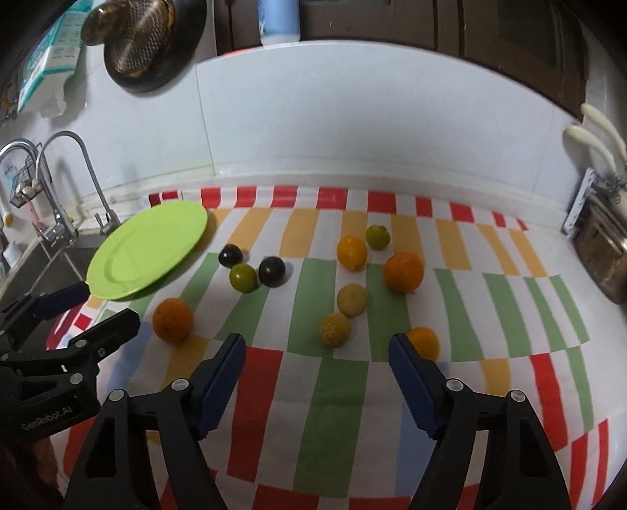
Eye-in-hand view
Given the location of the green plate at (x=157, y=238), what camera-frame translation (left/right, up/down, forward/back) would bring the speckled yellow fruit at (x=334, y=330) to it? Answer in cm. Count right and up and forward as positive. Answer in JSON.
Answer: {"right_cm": -25.8, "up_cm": 9.5, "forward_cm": 13.0}
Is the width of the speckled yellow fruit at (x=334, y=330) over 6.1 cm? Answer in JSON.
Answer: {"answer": false}
